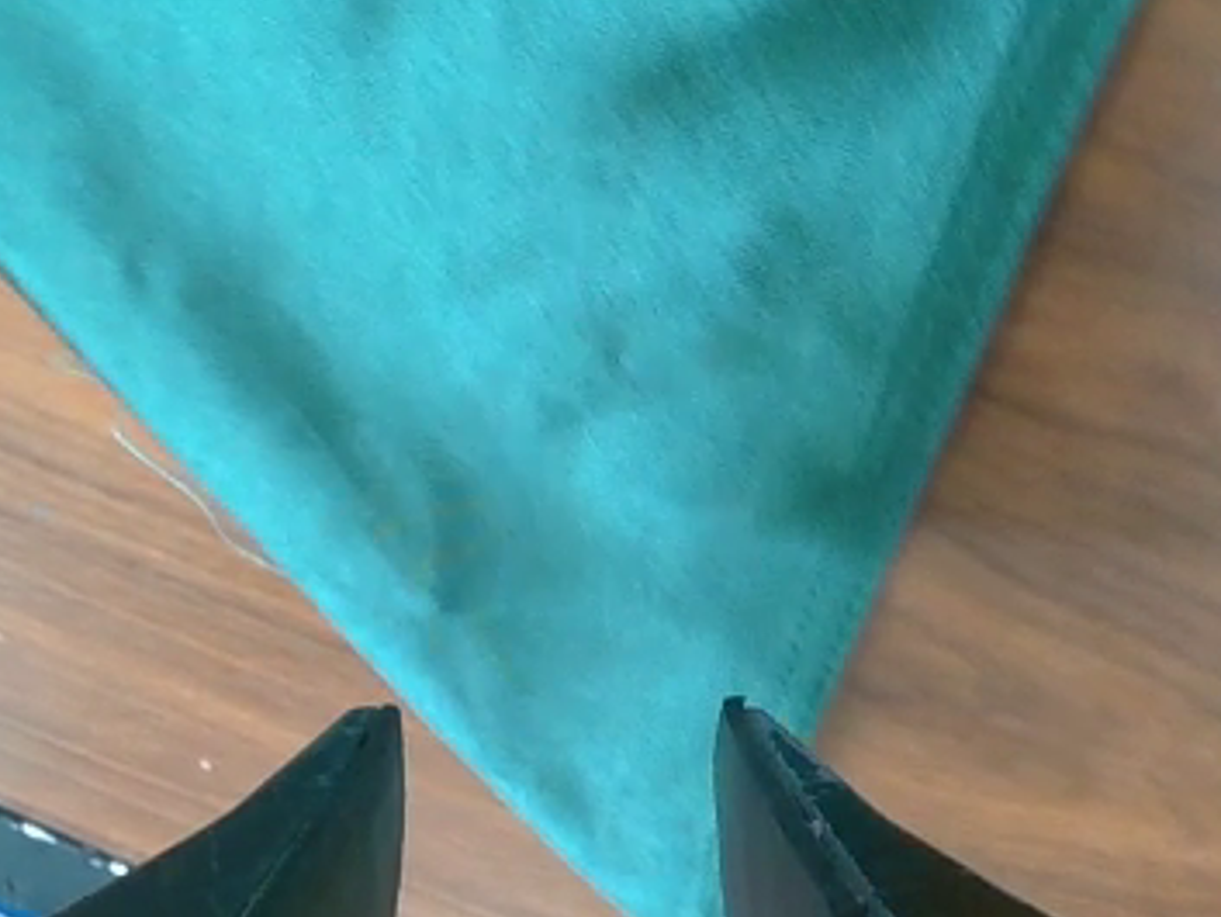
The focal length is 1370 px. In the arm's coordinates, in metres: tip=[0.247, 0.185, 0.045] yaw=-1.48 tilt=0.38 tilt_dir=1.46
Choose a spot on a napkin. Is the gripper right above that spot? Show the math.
Napkin: at (475, 167)
Going straight down, the gripper lands at: (656, 522)
Offset right in the picture ≈ -0.023 m
Offset up in the picture ≈ 0.045 m
Picture right, in the arm's axes = (cos(yaw), sin(yaw)) = (cos(-1.48), sin(-1.48)) = (0.091, -0.996)
Picture up, in the arm's axes = (-sin(yaw), cos(yaw)) = (0.996, 0.091)
Move = offset right · picture right + offset up · picture up = -0.023 · (0.091, -0.996) + 0.045 · (0.996, 0.091) = (0.043, 0.027) m
Goal = tip + move = (0.247, 0.185) + (0.043, 0.027) = (0.290, 0.212) m
Length of the move = √(0.043² + 0.027²) = 0.051 m
Lined up (within 0.02 m)? 0.051 ≥ 0.02, so no
